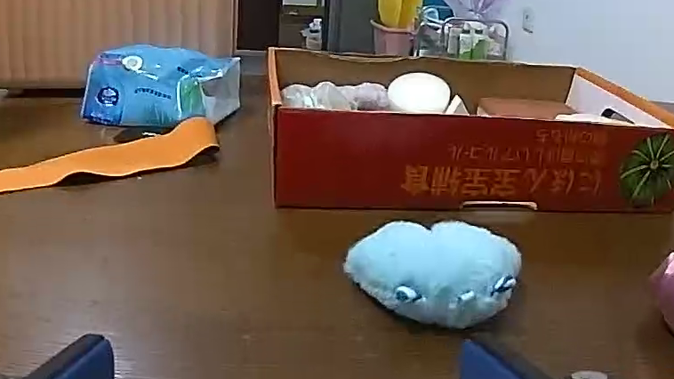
If a person carried the light blue plush toy to the blue tissue pack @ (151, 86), would they be moving it farther from the camera or closer to the camera?
farther
Is the red cardboard box @ (334, 159) to the right of the light blue plush toy or to the left of it, in the image?
left
Relative to the red cardboard box @ (334, 159), which way is the blue tissue pack in the photo: right or left?
left
The red cardboard box @ (334, 159) doesn't move. Which direction in the frame, up or down, does the light blue plush toy have to travel to reach it?
up
In this photo, which way must the blue tissue pack travel vertically to reach the red cardboard box @ (334, 159): up or down?
down
